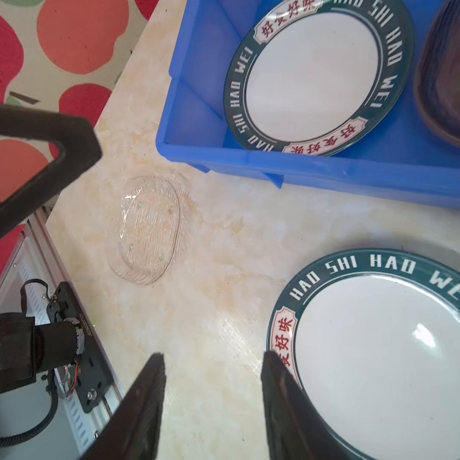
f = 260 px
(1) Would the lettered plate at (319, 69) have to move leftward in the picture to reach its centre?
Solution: yes
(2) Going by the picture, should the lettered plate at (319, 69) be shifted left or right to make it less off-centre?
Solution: left
